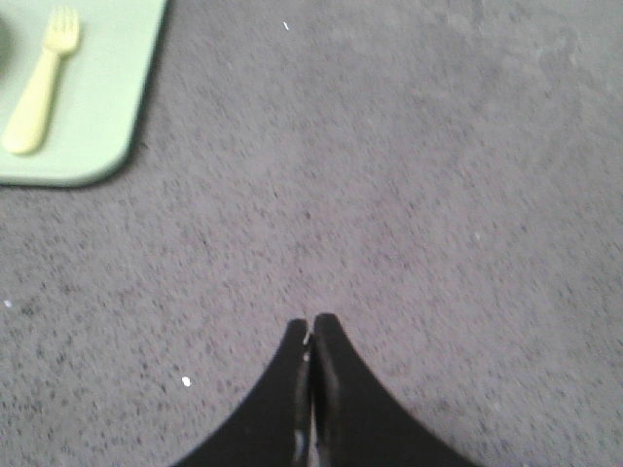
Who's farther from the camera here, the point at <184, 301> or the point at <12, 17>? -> The point at <12, 17>.
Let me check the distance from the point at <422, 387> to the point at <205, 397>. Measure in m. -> Approximately 0.108 metres.
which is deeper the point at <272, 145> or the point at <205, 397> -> The point at <272, 145>.
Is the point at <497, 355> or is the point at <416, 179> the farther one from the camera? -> The point at <416, 179>.
